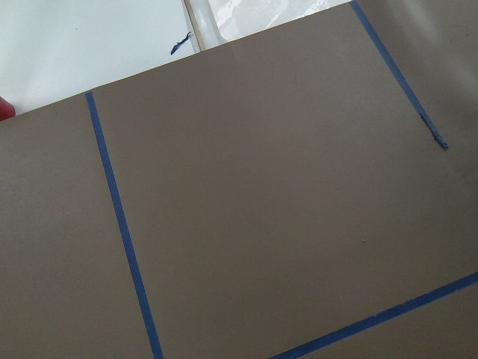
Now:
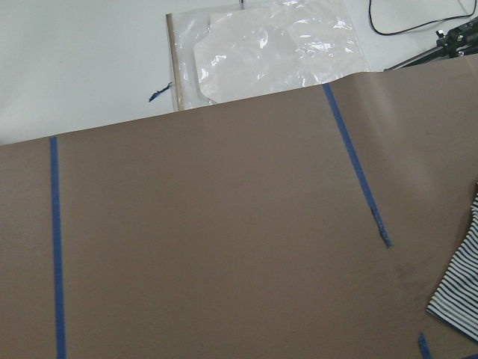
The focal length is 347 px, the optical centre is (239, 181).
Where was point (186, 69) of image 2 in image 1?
[202, 17]
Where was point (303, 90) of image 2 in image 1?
[331, 10]
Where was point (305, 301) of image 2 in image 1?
[369, 212]
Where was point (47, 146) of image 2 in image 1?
[84, 102]
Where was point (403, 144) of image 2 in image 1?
[443, 48]
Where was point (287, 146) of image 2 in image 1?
[324, 67]
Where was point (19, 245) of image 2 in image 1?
[75, 199]
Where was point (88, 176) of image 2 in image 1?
[130, 124]
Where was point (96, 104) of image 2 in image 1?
[119, 64]
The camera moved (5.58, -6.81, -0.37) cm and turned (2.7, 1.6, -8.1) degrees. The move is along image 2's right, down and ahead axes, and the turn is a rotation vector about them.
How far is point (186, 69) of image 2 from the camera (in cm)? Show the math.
Same point in image 1: (202, 17)
Lens distortion: small
Corrected for the turn = (202, 17) rotated by (-2.7, -1.6, 8.1) degrees = (215, 32)
Shift in y = 32 - 69 = -37 px
Pixels from centre = 32 - 181 = -149 px
Depth = (focal length * move down - pixels from centre * move ahead) / shift = (347 * (-6.81) - (-149) * (-0.37)) / (-37) = (-2363.07 - 55.13) / (-37) = -2418.2 / (-37) = 65.4 cm
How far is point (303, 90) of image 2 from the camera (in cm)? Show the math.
Same point in image 1: (331, 10)
Lens distortion: small
Corrected for the turn = (331, 10) rotated by (-2.7, -1.6, 8.1) degrees = (340, 44)
Shift in y = 44 - 90 = -46 px
Pixels from centre = 44 - 181 = -137 px
Depth = (focal length * move down - pixels from centre * move ahead) / shift = (347 * (-6.81) - (-137) * (-0.37)) / (-46) = (-2363.07 - 50.69) / (-46) = -2413.76 / (-46) = 52.5 cm
